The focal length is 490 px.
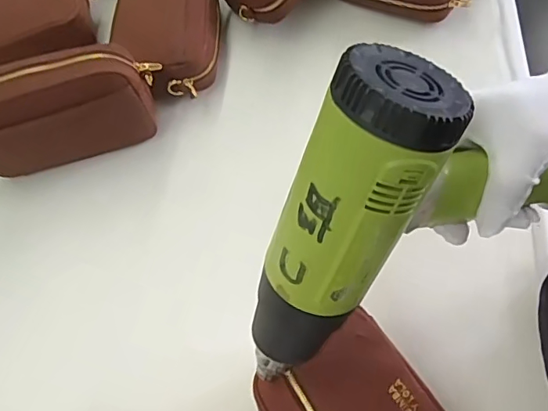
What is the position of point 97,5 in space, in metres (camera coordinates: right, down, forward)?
(-0.248, -0.286, 0.732)

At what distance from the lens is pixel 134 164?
607 mm

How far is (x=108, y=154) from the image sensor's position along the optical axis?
615 mm

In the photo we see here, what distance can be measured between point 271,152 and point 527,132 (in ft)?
1.249

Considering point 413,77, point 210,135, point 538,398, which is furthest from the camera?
point 210,135

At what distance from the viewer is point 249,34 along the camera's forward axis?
66.3 centimetres

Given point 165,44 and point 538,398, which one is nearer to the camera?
point 538,398

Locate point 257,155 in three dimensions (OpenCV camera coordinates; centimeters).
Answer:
(-1.9, -6.2, 61.4)

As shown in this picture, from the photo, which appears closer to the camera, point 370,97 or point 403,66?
point 370,97

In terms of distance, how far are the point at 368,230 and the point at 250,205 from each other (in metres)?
0.360

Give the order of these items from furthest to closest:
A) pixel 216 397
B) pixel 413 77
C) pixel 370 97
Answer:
pixel 216 397
pixel 413 77
pixel 370 97

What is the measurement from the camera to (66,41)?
0.652 metres

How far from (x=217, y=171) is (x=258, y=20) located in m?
0.217

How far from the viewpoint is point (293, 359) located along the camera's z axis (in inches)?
13.85

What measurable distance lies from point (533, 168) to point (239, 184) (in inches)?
15.47

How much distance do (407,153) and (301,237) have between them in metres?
0.083

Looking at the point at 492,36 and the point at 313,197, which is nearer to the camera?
the point at 313,197

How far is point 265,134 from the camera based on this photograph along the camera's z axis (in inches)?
24.40

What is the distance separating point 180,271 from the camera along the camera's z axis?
0.592m

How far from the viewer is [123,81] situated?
54.0 centimetres

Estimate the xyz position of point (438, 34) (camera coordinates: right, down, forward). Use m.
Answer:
(0.228, -0.237, 0.654)

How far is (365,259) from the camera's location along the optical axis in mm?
268

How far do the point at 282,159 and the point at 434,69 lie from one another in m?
0.371
